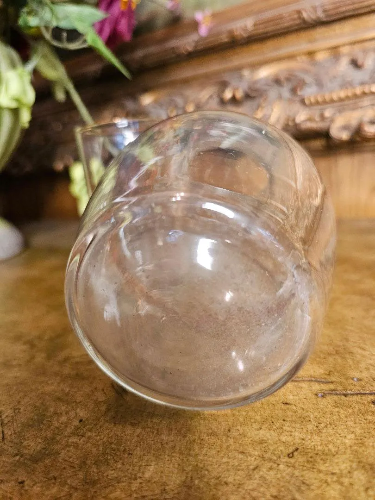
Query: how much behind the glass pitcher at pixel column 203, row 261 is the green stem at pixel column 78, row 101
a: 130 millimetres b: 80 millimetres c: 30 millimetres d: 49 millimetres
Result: a
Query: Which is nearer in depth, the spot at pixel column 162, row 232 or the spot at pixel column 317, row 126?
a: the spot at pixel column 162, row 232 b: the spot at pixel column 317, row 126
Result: a
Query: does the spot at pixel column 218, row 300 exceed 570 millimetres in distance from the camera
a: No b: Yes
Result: a
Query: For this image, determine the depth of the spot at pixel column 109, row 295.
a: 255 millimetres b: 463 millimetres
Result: a
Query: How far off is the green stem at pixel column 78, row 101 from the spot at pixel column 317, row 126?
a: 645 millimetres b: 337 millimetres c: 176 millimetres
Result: c
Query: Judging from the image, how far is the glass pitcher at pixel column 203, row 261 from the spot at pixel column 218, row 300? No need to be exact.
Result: 20 millimetres
